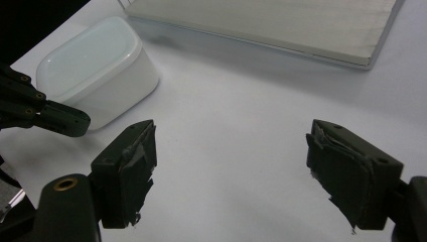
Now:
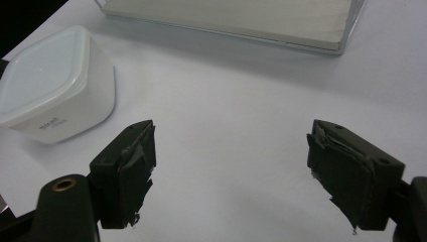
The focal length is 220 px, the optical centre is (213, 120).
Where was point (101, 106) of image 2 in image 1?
[124, 108]
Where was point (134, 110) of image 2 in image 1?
[156, 113]
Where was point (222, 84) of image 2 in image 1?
[246, 92]
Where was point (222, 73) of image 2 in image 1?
[246, 81]
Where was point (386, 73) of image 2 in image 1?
[418, 91]
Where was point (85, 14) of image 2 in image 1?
[107, 15]
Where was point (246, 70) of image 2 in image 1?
[271, 80]
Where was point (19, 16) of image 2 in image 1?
[42, 14]
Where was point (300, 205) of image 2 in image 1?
[327, 221]
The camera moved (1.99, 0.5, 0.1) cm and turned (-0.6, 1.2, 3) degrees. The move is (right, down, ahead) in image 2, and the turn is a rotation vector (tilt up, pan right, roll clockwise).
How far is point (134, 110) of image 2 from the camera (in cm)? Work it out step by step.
Same point in image 1: (156, 113)
Lens distortion: small
Without the rotation = (156, 113) rotated by (0.6, -1.2, -3) degrees = (151, 114)
Shift in x = 151 - 134 = 17 px
Pixels from centre = 151 - 213 = -62 px
Depth = (focal length * move right - pixels from centre * move ahead) / shift = (220 * 1.99 - (-62) * 0.1) / 17 = (437.8 - (-6.2)) / 17 = 444 / 17 = 26.1 cm
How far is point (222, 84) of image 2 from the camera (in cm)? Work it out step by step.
Same point in image 1: (246, 92)
Lens distortion: small
Without the rotation = (246, 92) rotated by (0.6, -1.2, -3) degrees = (240, 88)
Shift in x = 240 - 222 = 18 px
Pixels from centre = 240 - 213 = 27 px
Depth = (focal length * move right - pixels from centre * move ahead) / shift = (220 * 1.99 - 27 * 0.1) / 18 = (437.8 - 2.7) / 18 = 435.1 / 18 = 24.2 cm
